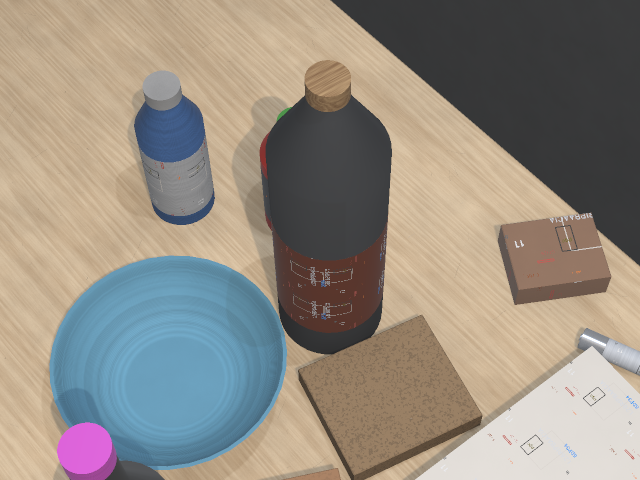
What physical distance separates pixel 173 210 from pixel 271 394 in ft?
0.67

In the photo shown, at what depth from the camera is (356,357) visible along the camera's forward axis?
1.02 meters

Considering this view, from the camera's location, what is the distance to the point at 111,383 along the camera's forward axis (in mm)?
1028

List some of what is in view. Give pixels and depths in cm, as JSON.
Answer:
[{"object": "battery", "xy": [611, 350], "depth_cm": 102.5}]

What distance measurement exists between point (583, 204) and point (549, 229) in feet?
1.62

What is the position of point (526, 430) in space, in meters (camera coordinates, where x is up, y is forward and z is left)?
(-0.149, 0.978, -0.161)

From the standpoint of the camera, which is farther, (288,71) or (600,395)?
(288,71)

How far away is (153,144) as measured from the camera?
1.02 m

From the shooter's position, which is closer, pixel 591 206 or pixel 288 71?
pixel 288 71

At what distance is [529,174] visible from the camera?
1.14m

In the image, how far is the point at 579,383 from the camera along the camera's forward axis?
998 mm

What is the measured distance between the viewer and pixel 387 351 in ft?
3.35

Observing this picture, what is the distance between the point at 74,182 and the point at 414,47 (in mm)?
651

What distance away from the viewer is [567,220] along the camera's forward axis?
1.08 metres

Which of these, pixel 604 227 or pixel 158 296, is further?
pixel 604 227

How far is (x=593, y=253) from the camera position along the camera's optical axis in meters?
1.06

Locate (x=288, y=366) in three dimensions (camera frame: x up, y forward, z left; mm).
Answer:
(-105, 1040, 26)
